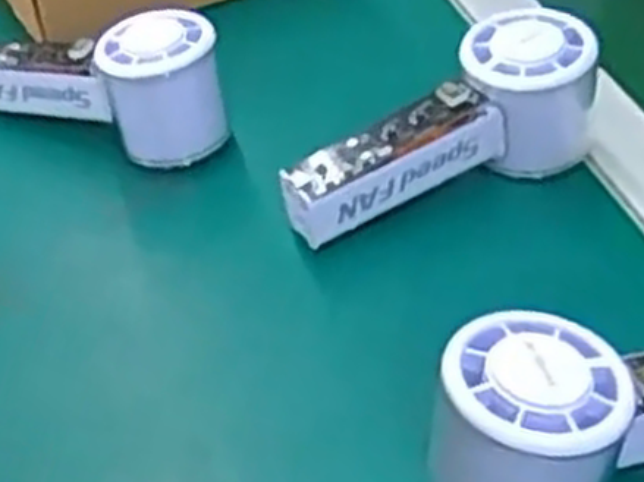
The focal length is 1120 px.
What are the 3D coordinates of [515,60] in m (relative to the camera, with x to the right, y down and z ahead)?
(0.083, -0.079, 0.494)

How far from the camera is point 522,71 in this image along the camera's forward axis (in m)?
0.488

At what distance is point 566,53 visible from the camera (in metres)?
0.490

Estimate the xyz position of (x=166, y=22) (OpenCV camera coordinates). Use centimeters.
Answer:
(-7.5, -10.5, 52.7)

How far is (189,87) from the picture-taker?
1.690ft

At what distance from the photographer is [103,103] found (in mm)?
540

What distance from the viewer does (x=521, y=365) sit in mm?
363

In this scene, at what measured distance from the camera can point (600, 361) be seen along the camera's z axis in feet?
1.208

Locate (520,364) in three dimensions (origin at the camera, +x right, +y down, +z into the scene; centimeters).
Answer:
(6.1, 3.8, 36.3)

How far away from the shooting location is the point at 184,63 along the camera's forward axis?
0.509 meters

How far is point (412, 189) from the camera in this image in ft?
1.646

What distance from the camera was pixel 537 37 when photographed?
499 millimetres
